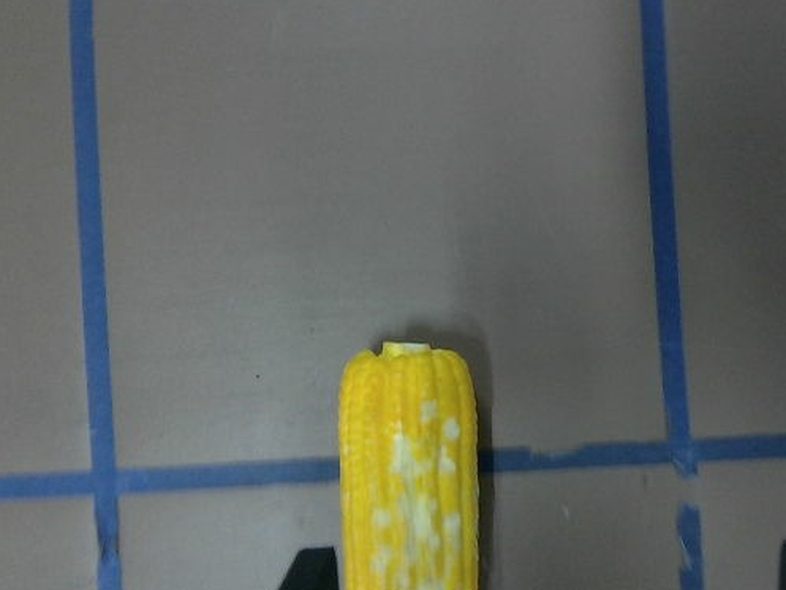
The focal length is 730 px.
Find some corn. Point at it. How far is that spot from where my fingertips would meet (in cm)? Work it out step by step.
Where the fingertips would meet: at (552, 563), depth ≈ 16.0 cm
Corn: at (408, 446), depth ≈ 25.4 cm
Ahead = object depth - fingertip depth = 25.4 - 16.0 = 9.4 cm
Right of the fingertips ≈ -4.3 cm
Down from the fingertips ≈ -0.7 cm
Total distance = √(ahead² + right² + down²) = √(9.4² + (-4.3)² + (-0.7)²) = 10.4 cm
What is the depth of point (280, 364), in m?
0.304
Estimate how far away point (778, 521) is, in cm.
30.3
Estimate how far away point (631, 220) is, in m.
0.305
